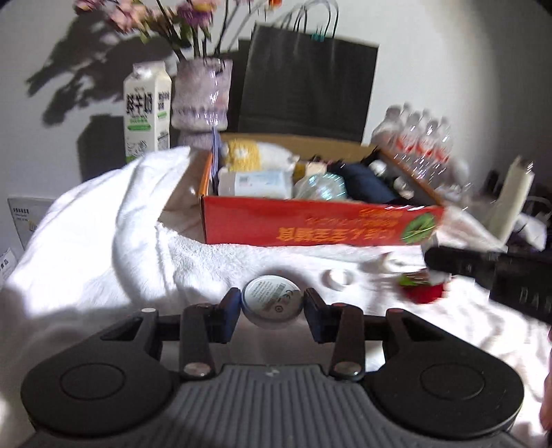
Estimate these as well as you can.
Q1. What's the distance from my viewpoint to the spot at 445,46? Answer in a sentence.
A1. The spot at 445,46 is at a depth of 434 millimeters.

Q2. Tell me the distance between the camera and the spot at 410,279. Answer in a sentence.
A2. From where the picture was taken, the spot at 410,279 is about 247 millimeters away.

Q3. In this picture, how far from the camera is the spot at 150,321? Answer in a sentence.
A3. The distance between the lens and the spot at 150,321 is 82 millimeters.

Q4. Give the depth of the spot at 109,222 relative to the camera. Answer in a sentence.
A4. Relative to the camera, the spot at 109,222 sits at a depth of 265 millimeters.

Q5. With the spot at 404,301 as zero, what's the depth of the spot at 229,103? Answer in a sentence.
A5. Along the optical axis, the spot at 229,103 is offset behind the spot at 404,301 by 237 millimeters.

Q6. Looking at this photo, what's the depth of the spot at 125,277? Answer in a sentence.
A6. The spot at 125,277 has a depth from the camera of 221 millimeters.

